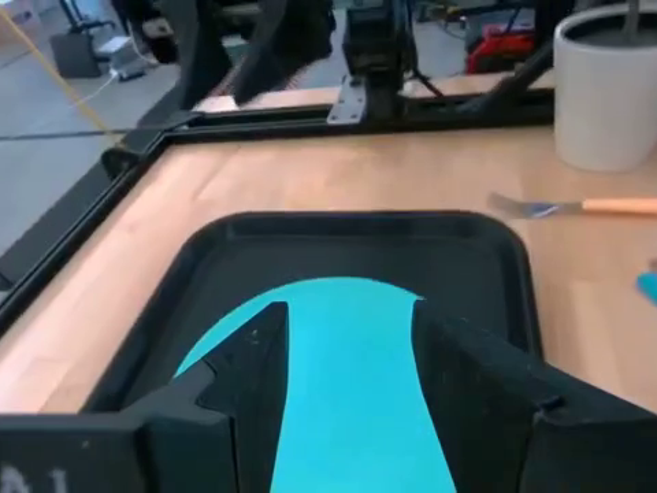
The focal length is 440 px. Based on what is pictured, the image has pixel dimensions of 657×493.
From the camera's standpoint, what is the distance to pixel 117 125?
2.837m

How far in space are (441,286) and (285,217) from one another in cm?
19.8

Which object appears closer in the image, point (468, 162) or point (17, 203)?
point (468, 162)

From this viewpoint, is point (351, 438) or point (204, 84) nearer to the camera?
point (204, 84)

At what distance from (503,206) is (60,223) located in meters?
2.176

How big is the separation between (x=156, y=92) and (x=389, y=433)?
10.995ft

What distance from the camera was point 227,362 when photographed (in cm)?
7.2

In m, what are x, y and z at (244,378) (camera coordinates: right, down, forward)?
(-0.013, 0.020, 0.067)

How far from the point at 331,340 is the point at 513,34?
1.964 meters

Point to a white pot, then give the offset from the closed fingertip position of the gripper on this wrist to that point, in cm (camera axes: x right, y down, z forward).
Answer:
(628, 82), offset (27.5, -17.3, 31.5)

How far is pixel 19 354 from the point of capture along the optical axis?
0.434 metres

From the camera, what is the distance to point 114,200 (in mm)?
618

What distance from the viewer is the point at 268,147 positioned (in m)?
0.674

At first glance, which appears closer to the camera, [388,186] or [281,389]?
[281,389]

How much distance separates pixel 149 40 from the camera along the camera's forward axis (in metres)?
0.316

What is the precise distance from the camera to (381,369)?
34.7cm

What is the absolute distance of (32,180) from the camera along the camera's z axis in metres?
2.469

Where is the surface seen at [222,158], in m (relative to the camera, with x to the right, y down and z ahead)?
(-0.162, -0.135, 0.672)
